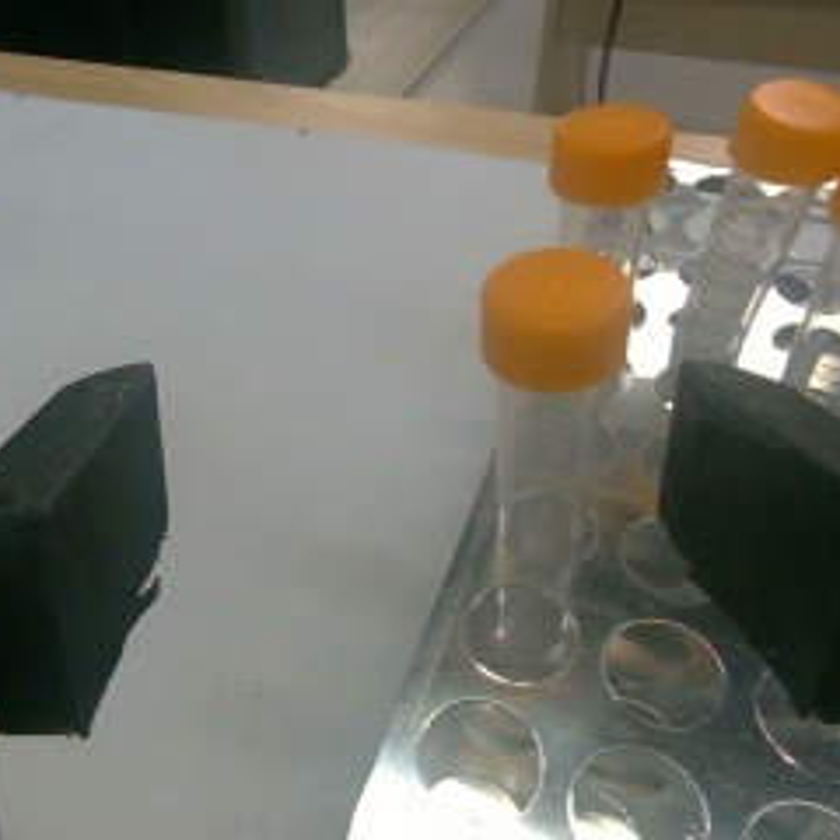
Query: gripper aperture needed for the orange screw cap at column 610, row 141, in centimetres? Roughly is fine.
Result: Around 2 cm
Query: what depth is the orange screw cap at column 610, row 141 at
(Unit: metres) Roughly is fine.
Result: Around 0.13 m
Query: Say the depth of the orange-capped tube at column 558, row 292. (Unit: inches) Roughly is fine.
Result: Around 4 in
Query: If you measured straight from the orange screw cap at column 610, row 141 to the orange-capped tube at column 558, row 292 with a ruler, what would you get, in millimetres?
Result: Around 45 mm
